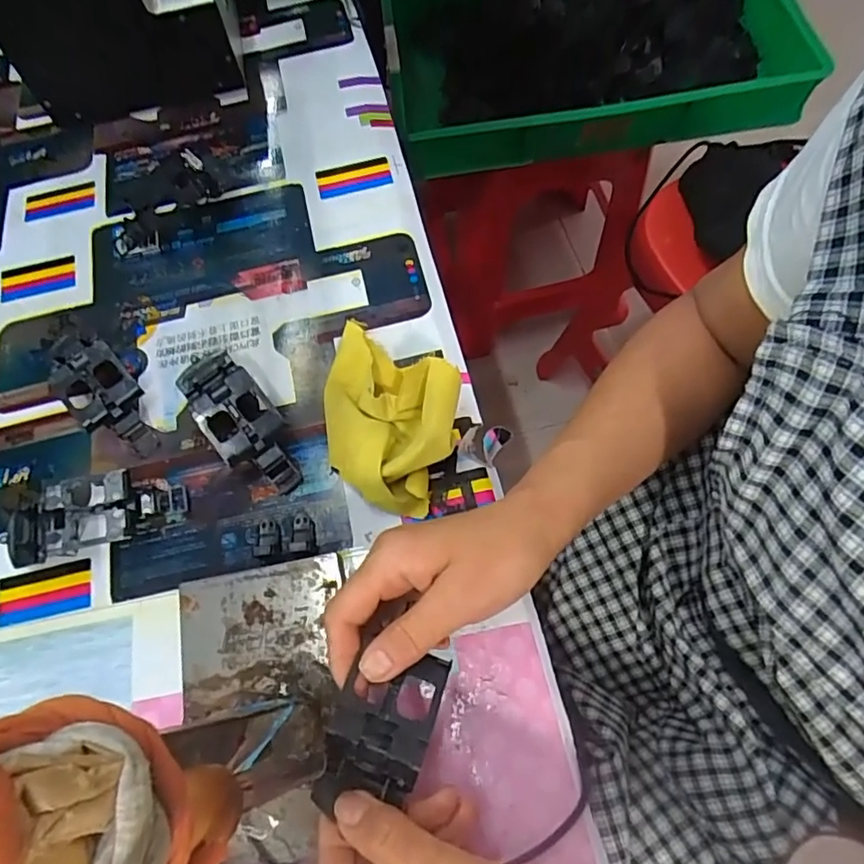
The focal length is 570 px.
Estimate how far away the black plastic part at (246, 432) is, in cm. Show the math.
Edges: (192, 363), (293, 491)
True size ≈ 11.0 cm
Size in pixels = √((293 - 192)² + (491 - 363)²) = 163 px
Distance = focal length × true size / size in pixels = 570 × 11.0 / 163 = 38.5 cm
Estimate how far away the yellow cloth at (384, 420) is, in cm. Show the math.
Edges: (364, 330), (366, 501)
True size ≈ 11.0 cm
Size in pixels = √((366 - 364)² + (501 - 330)²) = 171 px
Distance = focal length × true size / size in pixels = 570 × 11.0 / 171 = 36.7 cm
